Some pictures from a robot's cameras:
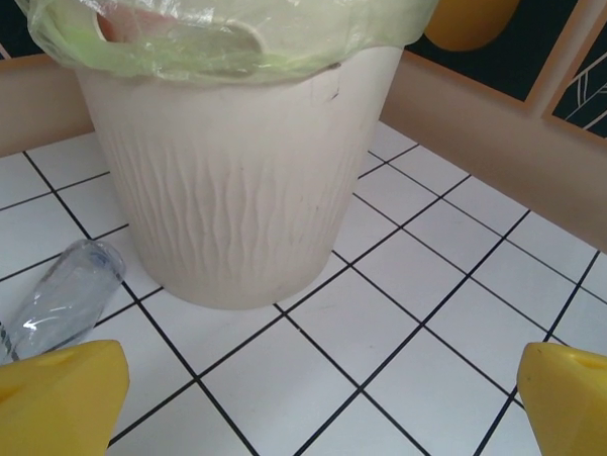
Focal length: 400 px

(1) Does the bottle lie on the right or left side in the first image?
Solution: Left.
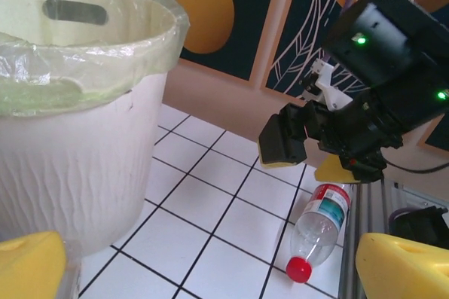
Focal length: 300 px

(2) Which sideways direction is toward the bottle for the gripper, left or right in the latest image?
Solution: Right.
